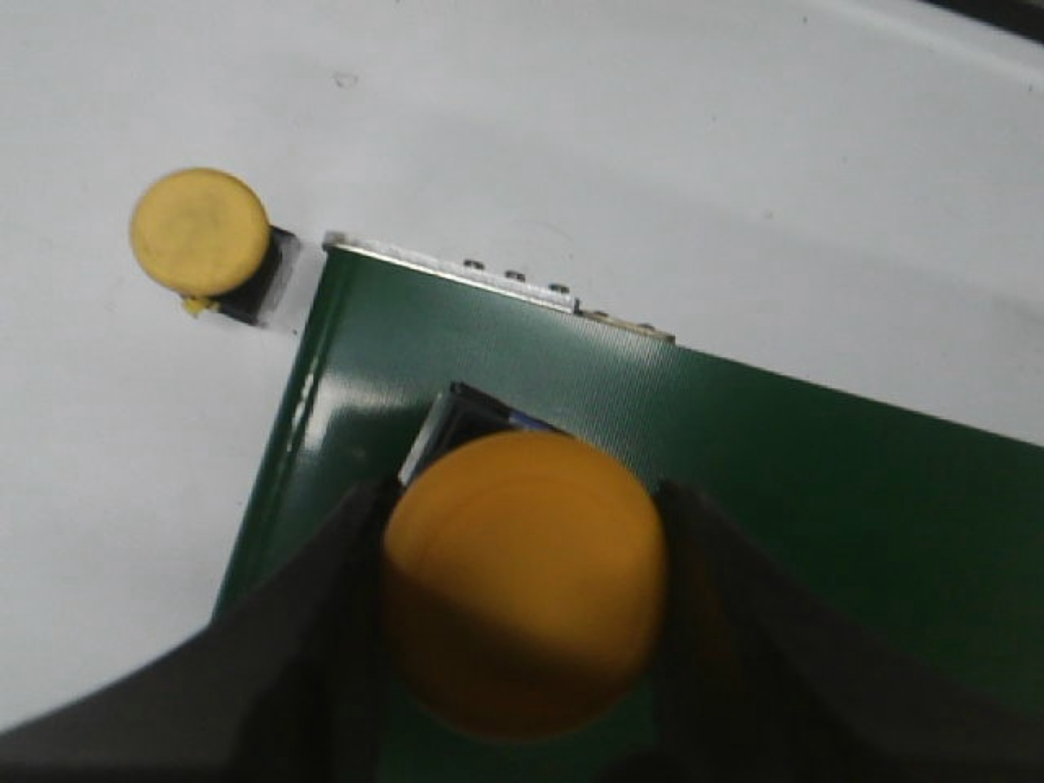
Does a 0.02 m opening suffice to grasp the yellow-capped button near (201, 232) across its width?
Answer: nope
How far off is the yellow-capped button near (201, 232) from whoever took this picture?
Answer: 9.0 in
